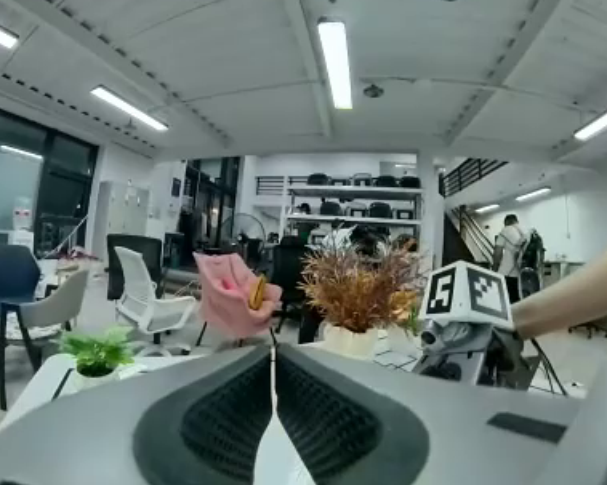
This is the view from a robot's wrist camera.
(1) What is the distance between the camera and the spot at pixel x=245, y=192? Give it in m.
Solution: Estimated at 4.769 m.
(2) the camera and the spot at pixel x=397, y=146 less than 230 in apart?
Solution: Yes.
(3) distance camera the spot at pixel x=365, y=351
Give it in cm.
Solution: The camera is 41.8 cm from the spot at pixel x=365, y=351.
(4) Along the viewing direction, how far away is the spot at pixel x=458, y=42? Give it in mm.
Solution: Roughly 1610 mm from the viewpoint.
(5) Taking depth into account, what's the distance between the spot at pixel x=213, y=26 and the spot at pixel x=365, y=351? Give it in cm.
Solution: I get 255.9 cm.
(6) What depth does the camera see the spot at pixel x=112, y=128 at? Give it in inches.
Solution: Approximately 129.0 in.
